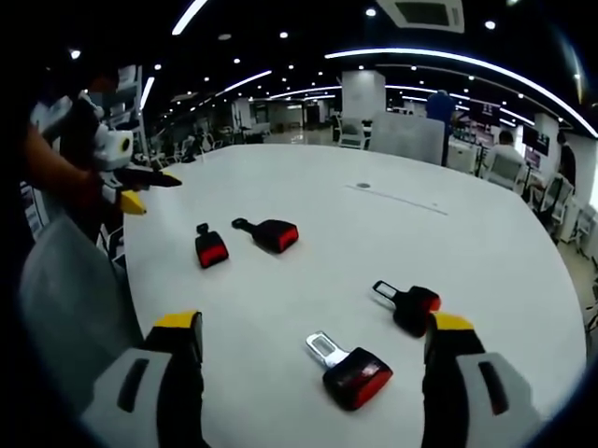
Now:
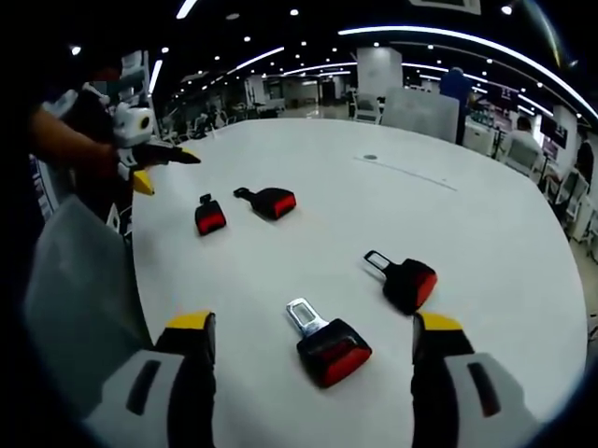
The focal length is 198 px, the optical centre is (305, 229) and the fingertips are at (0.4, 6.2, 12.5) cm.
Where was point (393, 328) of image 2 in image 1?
[406, 350]
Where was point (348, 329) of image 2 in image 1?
[370, 356]
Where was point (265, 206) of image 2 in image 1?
[268, 239]
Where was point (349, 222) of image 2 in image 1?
[352, 253]
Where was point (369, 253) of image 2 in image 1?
[377, 283]
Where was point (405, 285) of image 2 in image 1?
[413, 310]
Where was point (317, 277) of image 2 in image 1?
[329, 310]
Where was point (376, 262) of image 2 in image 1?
[384, 292]
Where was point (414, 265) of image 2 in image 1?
[420, 291]
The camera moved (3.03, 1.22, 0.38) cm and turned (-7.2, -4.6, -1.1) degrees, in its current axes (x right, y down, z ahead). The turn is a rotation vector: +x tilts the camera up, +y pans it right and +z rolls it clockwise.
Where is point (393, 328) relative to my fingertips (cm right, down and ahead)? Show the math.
In image 1: (406, 350)
Lens distortion: too large to triangulate
Estimated depth ≈ 15.8 cm
Right of the camera ≈ 8.4 cm
Down from the camera ≈ 9.4 cm
Offset = (right, down, depth) - fingertips = (8.4, 9.4, 15.8) - (0.4, 6.2, 12.5) = (8.0, 3.2, 3.3) cm
Between the fingers? no
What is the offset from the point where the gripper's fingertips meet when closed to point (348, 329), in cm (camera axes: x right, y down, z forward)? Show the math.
In image 1: (370, 356)
Lens distortion: too large to triangulate
Estimated depth ≈ 14.0 cm
Right of the camera ≈ 3.4 cm
Down from the camera ≈ 7.9 cm
Offset = (right, down, depth) - fingertips = (3.4, 7.9, 14.0) - (0.4, 6.2, 12.5) = (3.0, 1.7, 1.5) cm
Between the fingers? maybe
